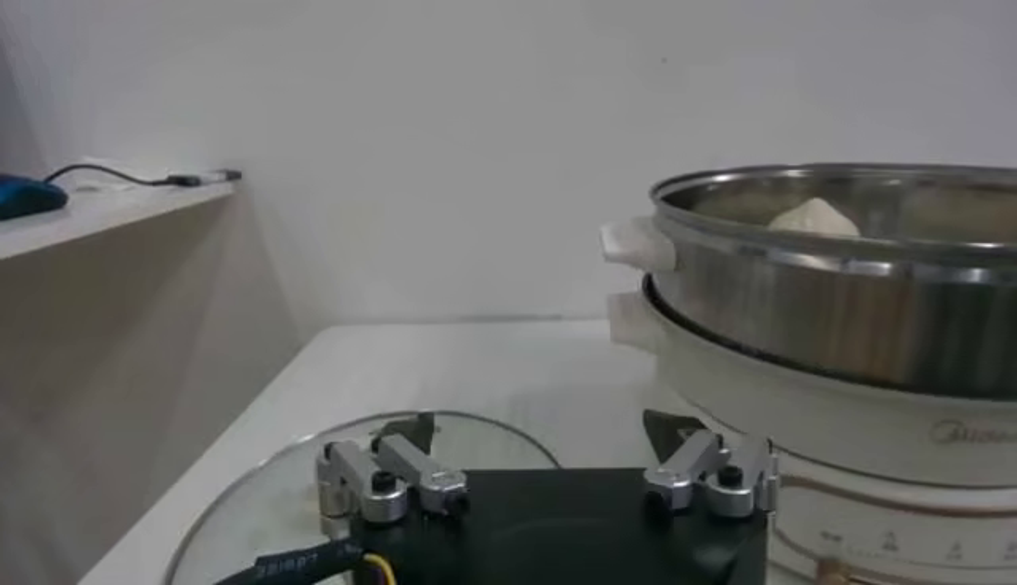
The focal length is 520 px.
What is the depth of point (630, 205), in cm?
66.7
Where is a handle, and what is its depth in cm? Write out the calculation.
Pixel: (638, 247)
Opposite edges: (601, 244), (672, 244)
Apparent size = 672 - 601 = 71 px
Actual size ≈ 4.7 cm
Distance = focal length × actual size / apparent size = 520 × 4.7 / 71 = 34.4 cm
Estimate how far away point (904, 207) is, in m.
0.43
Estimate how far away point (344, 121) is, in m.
0.66
